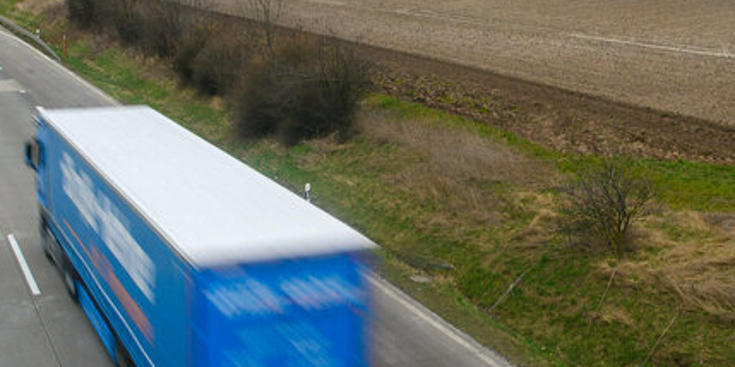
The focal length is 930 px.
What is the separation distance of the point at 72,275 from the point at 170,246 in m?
5.98

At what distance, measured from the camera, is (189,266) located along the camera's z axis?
27.1 ft

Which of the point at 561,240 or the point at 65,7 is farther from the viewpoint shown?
the point at 65,7

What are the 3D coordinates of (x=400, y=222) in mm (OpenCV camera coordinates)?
(669, 782, 18857)

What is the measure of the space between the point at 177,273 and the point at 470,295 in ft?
25.8

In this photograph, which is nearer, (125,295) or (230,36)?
(125,295)

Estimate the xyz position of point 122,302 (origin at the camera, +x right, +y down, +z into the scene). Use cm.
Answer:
(-277, 136, 1082)

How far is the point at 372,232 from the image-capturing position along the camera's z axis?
1876 cm

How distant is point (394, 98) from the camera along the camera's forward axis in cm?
2895

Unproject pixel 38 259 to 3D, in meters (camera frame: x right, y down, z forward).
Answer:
(-5.61, 1.31, 16.47)

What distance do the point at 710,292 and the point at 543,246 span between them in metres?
3.60

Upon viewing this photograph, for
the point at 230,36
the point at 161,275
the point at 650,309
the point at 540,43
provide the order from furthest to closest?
the point at 540,43, the point at 230,36, the point at 650,309, the point at 161,275

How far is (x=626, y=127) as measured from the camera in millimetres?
23838

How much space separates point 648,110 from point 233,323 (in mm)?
20135

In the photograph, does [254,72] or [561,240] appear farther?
[254,72]

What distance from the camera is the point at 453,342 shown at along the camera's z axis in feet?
43.3

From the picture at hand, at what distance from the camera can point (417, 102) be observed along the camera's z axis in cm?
2857

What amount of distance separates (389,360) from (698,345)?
165 inches

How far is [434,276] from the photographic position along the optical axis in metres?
16.3

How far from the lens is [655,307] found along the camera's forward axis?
43.8 feet

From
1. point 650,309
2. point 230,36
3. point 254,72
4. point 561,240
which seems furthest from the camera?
point 230,36

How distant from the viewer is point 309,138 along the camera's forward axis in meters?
24.8

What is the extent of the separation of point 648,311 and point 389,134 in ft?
37.0
